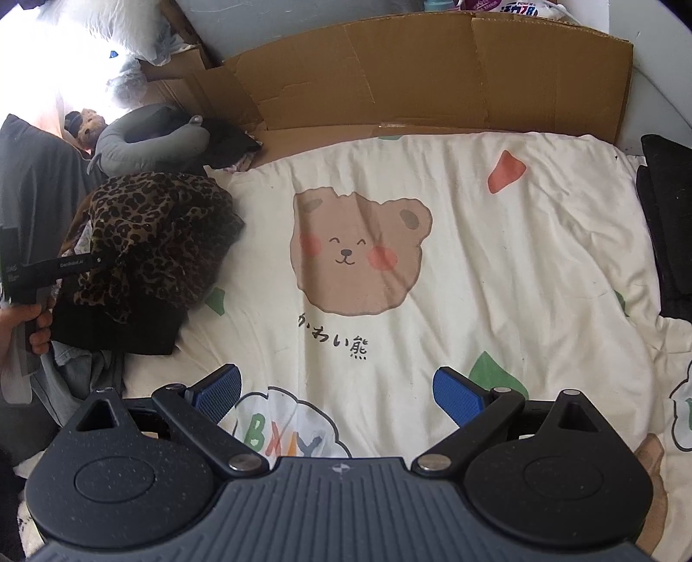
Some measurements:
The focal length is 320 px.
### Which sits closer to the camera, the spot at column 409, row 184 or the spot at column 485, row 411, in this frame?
The spot at column 485, row 411.

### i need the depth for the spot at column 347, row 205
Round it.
Approx. 47 centimetres.

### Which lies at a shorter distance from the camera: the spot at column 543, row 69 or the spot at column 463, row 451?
The spot at column 463, row 451.

